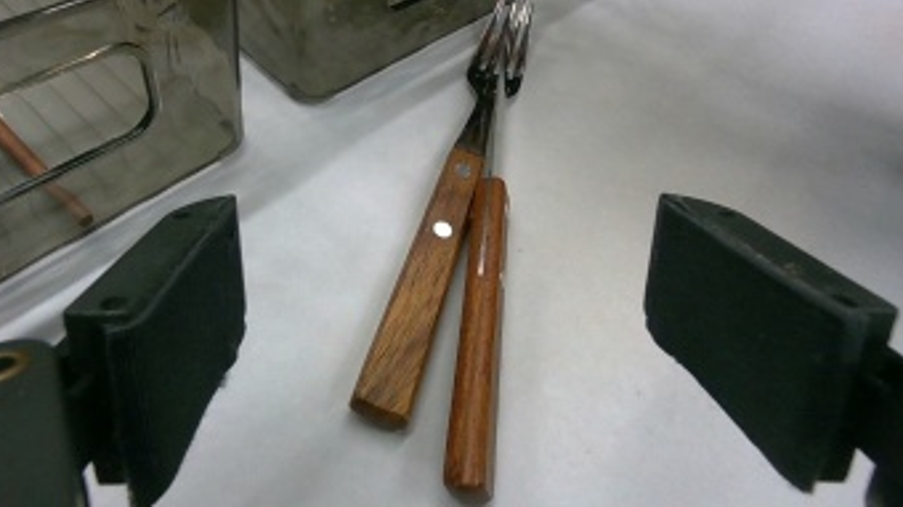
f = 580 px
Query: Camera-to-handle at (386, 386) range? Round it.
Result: Approximately 15 cm
